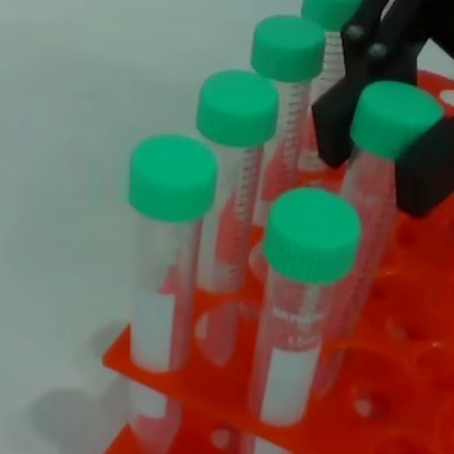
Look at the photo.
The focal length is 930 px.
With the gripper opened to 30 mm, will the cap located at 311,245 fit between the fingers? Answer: yes
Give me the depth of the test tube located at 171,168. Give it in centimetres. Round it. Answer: Estimated at 21 cm.
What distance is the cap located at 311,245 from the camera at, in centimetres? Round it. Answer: Roughly 20 cm from the viewpoint.
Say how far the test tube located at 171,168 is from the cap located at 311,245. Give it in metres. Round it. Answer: About 0.04 m apart.
